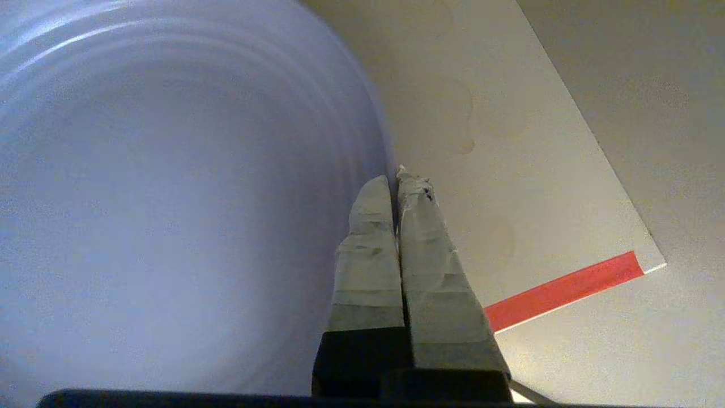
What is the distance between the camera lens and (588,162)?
15.3cm

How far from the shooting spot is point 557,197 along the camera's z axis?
0.15m

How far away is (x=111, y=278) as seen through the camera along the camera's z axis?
14.7cm

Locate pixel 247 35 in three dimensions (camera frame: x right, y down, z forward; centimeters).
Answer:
(-5.0, -7.4, 15.6)

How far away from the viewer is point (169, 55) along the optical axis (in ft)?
0.53

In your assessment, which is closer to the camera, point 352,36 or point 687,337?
point 687,337

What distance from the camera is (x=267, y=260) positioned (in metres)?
0.15

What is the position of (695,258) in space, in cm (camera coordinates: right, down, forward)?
(13.1, 2.1, 14.1)

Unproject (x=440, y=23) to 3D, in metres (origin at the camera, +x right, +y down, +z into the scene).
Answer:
(0.038, -0.089, 0.176)

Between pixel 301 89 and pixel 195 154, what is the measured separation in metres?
0.05

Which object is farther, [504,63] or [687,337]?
[504,63]

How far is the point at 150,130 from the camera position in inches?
6.24

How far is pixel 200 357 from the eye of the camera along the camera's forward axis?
14.1 cm

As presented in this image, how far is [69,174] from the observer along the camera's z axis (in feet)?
0.51

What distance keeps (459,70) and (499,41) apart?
2.5 centimetres

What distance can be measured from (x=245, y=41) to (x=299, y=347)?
129 mm

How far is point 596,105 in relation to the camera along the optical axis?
15.6 centimetres

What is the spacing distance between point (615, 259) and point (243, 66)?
17.3cm

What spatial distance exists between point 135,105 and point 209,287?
0.291ft

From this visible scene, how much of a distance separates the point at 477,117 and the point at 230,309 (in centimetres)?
13.3
